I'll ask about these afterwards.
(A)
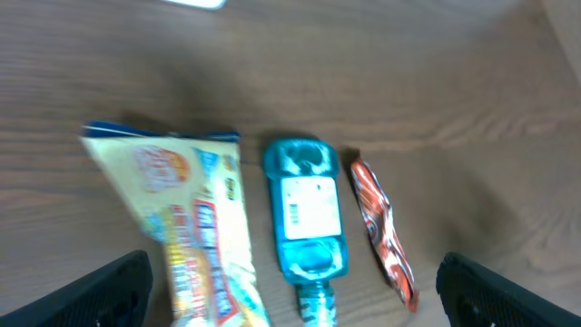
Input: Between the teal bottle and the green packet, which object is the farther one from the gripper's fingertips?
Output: The teal bottle
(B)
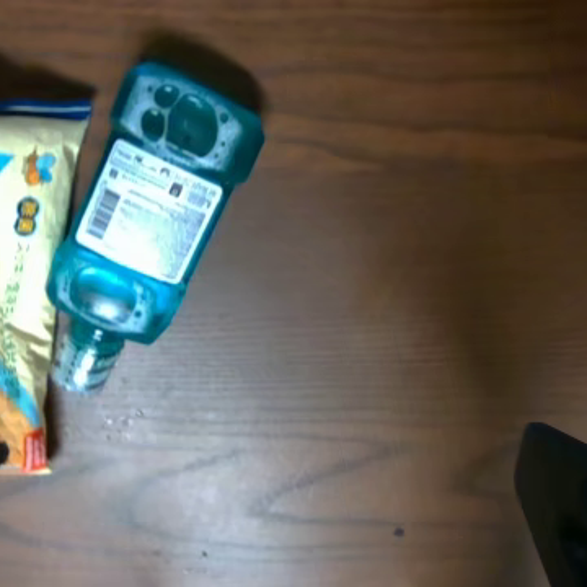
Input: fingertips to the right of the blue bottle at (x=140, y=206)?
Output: Yep
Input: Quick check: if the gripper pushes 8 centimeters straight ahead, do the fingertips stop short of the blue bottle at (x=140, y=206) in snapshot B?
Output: Yep
